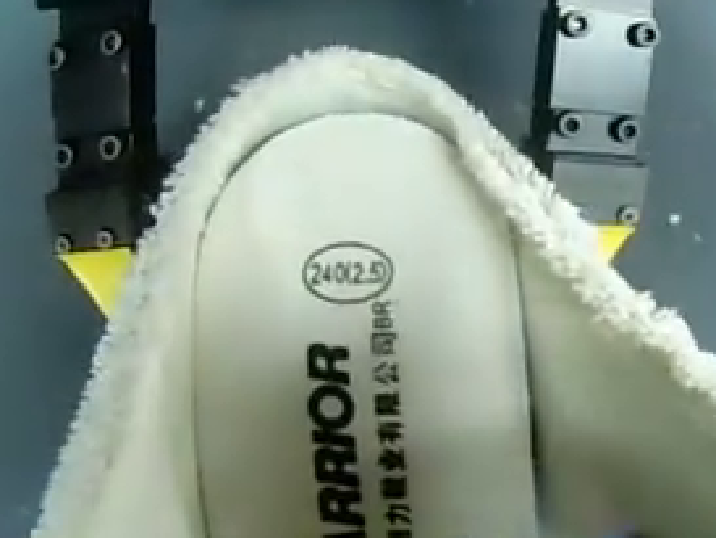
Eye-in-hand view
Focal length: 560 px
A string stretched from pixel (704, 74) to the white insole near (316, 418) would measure 0.185 meters.
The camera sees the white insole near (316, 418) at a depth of 0.104 meters.
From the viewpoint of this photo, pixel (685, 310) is 0.142 meters away.
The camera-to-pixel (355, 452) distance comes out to 0.103 meters.
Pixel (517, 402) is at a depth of 0.101 meters.
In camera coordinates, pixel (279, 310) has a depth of 0.107 meters.
